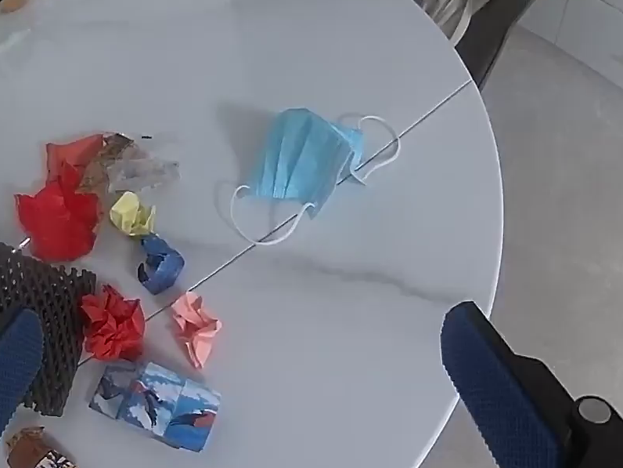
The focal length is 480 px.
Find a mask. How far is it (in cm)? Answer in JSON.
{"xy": [309, 153], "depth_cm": 41.8}
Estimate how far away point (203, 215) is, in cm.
45.3
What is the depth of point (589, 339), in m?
0.961
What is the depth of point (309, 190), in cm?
43.3
